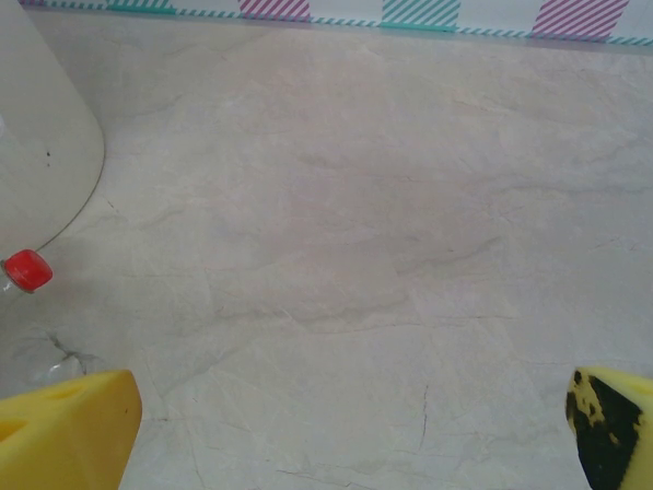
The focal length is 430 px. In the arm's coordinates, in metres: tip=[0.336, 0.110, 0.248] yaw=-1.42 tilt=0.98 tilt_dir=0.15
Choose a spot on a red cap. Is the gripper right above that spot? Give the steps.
Red cap: pixel (27, 270)
Going straight down, the gripper lands at: (351, 447)
Offset right in the image: about -0.240 m
Offset up in the image: about 0.117 m
Image right, in the arm's axes = (cos(yaw), sin(yaw)) = (cos(-1.42), sin(-1.42)) = (0.150, -0.989)
Image up, in the arm's axes = (-sin(yaw), cos(yaw)) = (0.989, 0.150)
Move = offset right * image right + offset up * image up = -0.240 * (0.150, -0.989) + 0.117 * (0.989, 0.150) = (0.080, 0.255) m
Target = tip + move = (0.336, 0.110) + (0.080, 0.255) = (0.416, 0.365) m
Length of the move = sqrt(0.080^2 + 0.255^2) = 0.267 m
Lined up (within 0.02 m)? 0.267 >= 0.02, so no
